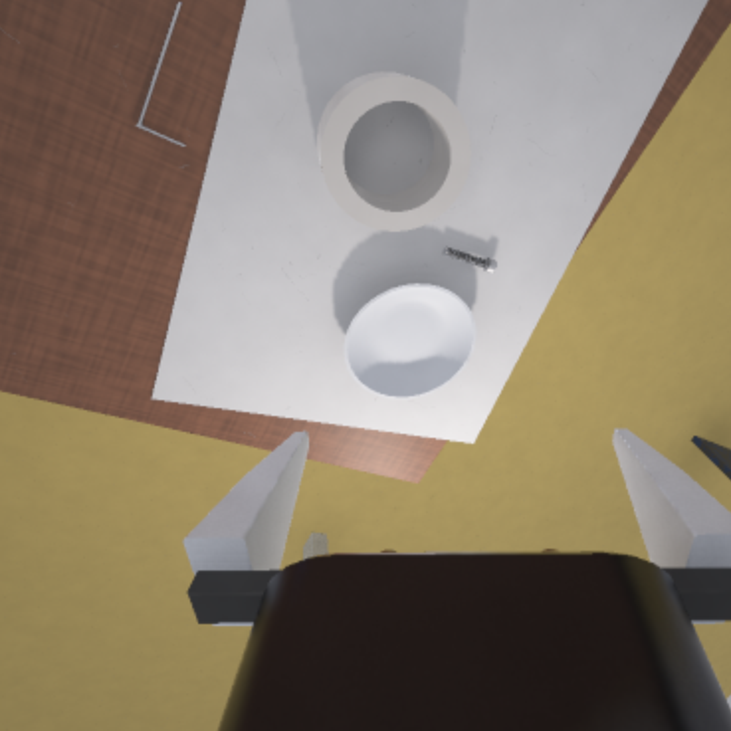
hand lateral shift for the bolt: right: 2.3 cm
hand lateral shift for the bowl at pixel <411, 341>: left: 3.5 cm
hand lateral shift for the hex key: left: 19.5 cm
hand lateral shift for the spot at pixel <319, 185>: left: 10.1 cm
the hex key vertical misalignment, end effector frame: up: 10.0 cm
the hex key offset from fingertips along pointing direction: 22.8 cm
